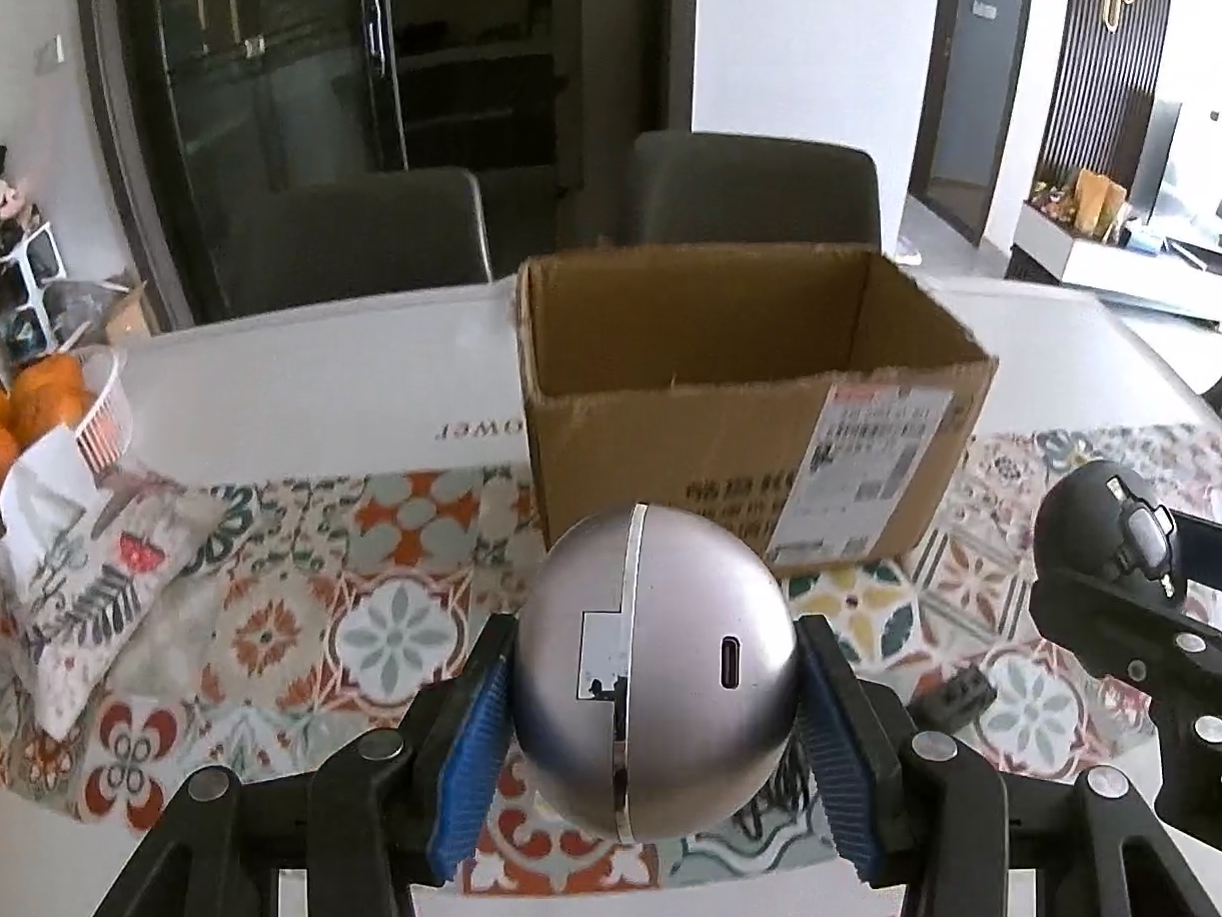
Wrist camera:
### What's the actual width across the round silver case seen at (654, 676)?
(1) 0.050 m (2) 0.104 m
1

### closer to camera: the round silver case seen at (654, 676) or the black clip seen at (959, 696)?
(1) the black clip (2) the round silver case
2

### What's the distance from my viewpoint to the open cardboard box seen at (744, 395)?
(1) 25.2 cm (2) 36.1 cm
1

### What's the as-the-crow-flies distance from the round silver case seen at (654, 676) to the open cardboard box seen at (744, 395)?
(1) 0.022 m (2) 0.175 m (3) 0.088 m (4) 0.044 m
2

